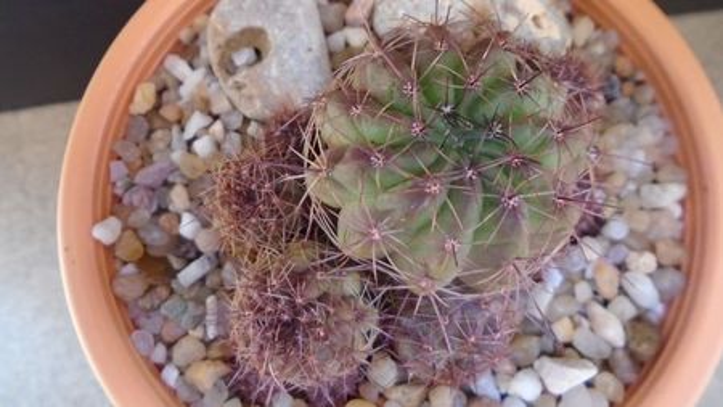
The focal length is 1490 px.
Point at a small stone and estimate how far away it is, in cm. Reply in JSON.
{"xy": [564, 372], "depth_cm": 37.3}
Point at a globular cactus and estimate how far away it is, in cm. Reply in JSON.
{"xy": [452, 153], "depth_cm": 31.1}
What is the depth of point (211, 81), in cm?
39.5
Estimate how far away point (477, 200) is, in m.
0.307
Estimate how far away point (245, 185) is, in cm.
35.3
